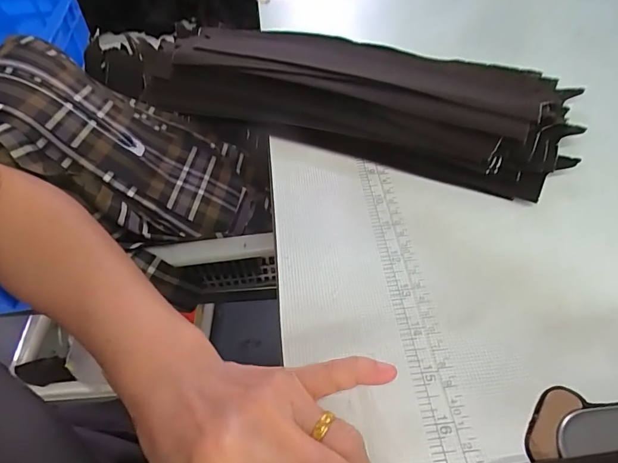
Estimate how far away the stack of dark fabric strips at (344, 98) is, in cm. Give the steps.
Edge pixels: (85, 51), (579, 133)
Real size ≈ 43.9 cm
Size in pixels = √((579 − 85)² + (133 − 51)²) = 501 px
Focal length ≈ 410 px
Depth = focal length × real size ÷ size in pixels = 410 × 43.9 ÷ 501 = 35.9 cm
